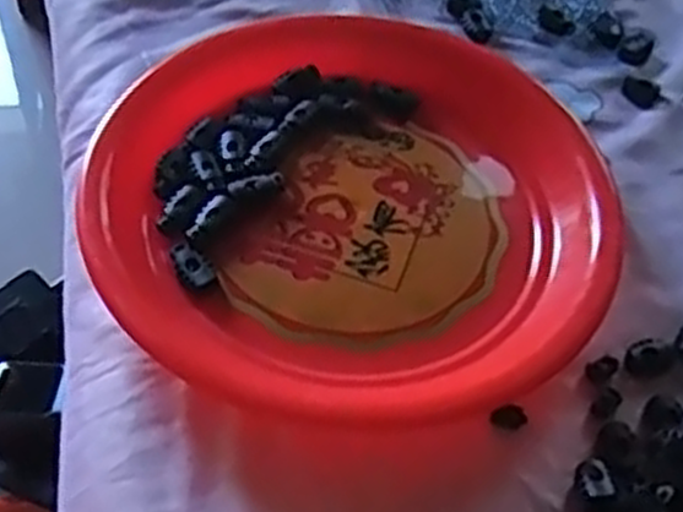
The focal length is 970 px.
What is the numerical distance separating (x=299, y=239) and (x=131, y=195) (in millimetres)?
85

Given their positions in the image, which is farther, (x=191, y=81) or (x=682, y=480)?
(x=191, y=81)

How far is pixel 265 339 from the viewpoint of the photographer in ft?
1.467

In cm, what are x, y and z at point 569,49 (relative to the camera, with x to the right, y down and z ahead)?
(13.9, -12.6, 58.7)

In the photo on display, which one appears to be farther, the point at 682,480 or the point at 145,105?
the point at 145,105

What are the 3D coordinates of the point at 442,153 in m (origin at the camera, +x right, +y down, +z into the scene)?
(0.055, -0.056, 0.525)

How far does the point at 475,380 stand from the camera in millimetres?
430

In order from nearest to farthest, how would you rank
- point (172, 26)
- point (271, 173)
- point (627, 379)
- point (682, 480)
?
point (682, 480) < point (627, 379) < point (271, 173) < point (172, 26)

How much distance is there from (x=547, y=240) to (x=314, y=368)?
13.7 cm

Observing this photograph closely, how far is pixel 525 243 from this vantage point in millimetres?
490

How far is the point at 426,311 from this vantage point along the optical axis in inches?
18.30

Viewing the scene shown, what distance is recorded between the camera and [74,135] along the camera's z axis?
0.542 metres

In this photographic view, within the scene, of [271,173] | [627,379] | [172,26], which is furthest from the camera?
[172,26]

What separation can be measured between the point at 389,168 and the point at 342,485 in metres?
0.179

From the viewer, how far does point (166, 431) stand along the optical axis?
1.385ft

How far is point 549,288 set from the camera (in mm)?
467

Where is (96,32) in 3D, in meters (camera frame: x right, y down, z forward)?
(-0.143, -0.130, 0.563)

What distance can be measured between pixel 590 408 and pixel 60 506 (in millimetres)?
235

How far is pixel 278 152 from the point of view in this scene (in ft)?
1.672

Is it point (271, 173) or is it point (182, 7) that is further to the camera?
point (182, 7)

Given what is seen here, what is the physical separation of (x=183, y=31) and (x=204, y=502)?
11.39 inches

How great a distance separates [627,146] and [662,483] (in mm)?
208

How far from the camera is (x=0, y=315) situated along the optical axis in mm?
825
